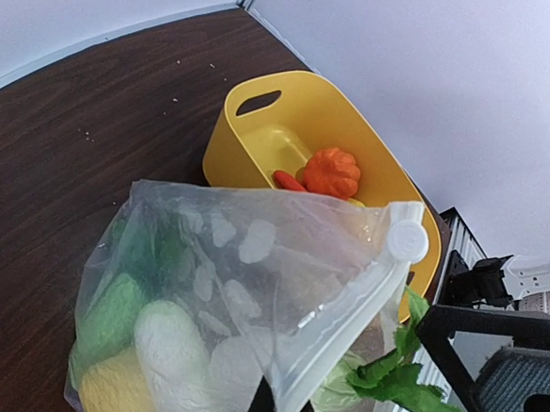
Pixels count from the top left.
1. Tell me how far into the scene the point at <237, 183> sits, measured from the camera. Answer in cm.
about 32.2 centimeters
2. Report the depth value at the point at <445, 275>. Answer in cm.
about 56.7 centimeters
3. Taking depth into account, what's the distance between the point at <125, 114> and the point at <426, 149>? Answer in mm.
about 596 millimeters
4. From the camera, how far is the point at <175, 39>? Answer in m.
about 0.473 meters
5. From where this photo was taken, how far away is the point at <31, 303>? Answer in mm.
about 234 millimeters
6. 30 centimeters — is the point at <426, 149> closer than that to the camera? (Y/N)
N
